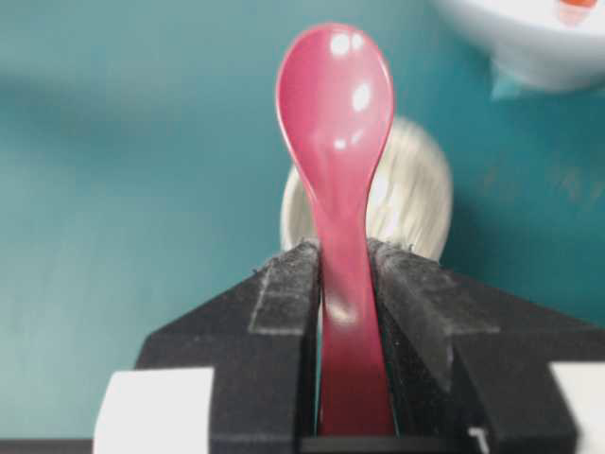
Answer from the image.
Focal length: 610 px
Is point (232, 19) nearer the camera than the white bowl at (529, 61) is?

No.

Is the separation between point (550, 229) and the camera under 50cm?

Yes.

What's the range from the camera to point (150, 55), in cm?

Roughly 32.4cm.

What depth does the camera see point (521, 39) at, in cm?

Roughly 21.9cm.

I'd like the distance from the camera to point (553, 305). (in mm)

Roughly 228mm.

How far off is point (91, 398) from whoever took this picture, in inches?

Roughly 9.2in.

